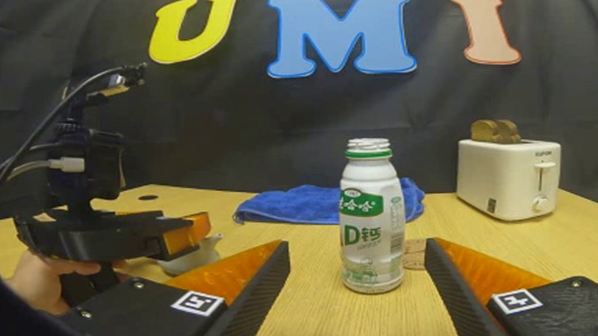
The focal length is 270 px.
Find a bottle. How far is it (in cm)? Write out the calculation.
Location: (371, 219)
Edges: (338, 216), (405, 216)
Apparent size = 405 - 338 = 67 px
True size ≈ 6.2 cm
Depth = focal length × true size / apparent size = 270 × 6.2 / 67 = 25.0 cm
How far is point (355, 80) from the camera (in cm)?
59.7
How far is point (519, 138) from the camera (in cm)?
45.9
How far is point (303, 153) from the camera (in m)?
0.631
